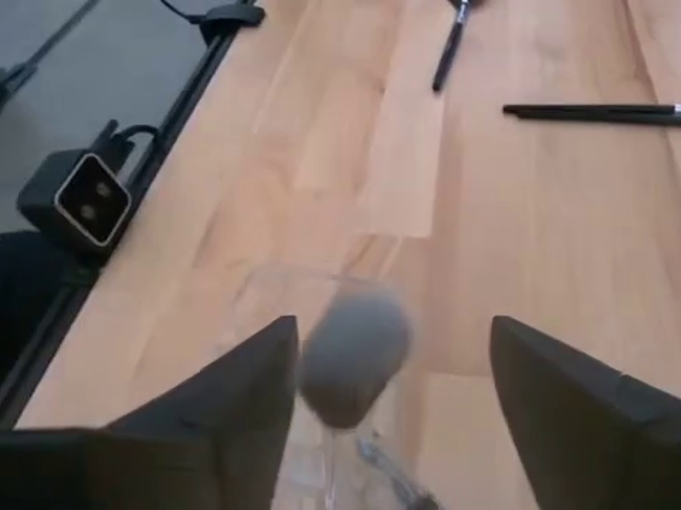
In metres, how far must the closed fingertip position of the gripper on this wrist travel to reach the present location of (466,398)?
0.115

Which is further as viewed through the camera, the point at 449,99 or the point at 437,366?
the point at 449,99

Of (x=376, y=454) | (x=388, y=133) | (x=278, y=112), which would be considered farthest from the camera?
(x=278, y=112)

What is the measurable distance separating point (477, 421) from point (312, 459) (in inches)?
2.92

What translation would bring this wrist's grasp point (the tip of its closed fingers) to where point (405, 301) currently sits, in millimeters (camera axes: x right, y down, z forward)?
(20, 5, 131)

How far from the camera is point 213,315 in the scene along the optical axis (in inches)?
9.99

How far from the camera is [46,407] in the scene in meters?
0.238

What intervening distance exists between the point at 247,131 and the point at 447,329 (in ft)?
0.692

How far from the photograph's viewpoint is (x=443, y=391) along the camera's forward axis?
20.9cm

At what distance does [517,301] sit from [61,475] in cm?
22.3

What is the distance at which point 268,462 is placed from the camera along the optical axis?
8.2cm

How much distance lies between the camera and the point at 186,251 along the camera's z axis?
0.930 feet

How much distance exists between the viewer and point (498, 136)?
0.299 metres

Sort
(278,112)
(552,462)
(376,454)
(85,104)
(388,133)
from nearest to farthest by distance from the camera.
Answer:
(552,462) < (376,454) < (388,133) < (278,112) < (85,104)

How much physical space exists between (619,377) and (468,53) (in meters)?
0.338

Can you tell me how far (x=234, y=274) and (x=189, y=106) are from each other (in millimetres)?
173

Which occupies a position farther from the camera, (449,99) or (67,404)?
(449,99)

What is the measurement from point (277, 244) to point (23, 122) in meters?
2.111

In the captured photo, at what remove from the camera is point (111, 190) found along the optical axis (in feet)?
0.935

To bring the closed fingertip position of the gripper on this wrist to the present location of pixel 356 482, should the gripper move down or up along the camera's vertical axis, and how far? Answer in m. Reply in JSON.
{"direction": "down", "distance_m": 0.077}

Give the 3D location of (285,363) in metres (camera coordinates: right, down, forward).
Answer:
(-0.010, 0.021, 0.088)

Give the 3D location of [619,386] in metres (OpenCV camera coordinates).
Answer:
(0.044, 0.021, 0.071)

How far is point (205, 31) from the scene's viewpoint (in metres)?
0.440

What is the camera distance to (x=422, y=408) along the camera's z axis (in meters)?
0.206

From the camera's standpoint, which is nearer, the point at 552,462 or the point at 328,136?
the point at 552,462

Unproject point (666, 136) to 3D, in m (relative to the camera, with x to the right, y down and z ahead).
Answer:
(0.201, -0.073, 0.276)

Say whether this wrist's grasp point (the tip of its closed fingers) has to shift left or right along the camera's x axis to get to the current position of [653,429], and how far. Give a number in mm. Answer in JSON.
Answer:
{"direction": "right", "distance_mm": 27}
